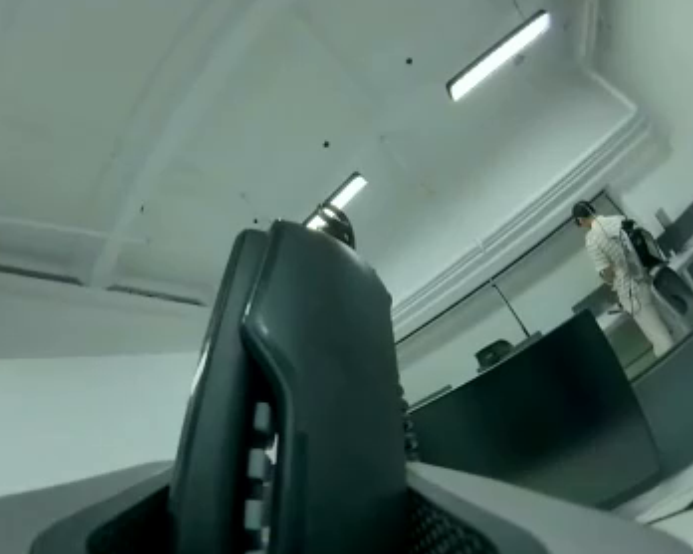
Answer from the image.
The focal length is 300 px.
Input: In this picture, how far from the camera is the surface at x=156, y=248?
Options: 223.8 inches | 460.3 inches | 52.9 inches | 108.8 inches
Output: 108.8 inches
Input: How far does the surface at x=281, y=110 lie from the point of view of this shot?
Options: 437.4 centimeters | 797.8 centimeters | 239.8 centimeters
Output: 239.8 centimeters
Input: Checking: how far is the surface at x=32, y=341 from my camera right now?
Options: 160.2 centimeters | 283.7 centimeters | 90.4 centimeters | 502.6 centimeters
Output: 160.2 centimeters
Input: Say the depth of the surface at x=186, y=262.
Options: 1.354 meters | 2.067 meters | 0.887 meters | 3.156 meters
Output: 3.156 meters
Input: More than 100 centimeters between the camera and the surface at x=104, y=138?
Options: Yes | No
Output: Yes
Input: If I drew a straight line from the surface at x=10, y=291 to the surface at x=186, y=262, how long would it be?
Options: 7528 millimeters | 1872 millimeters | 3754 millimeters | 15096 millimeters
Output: 1872 millimeters
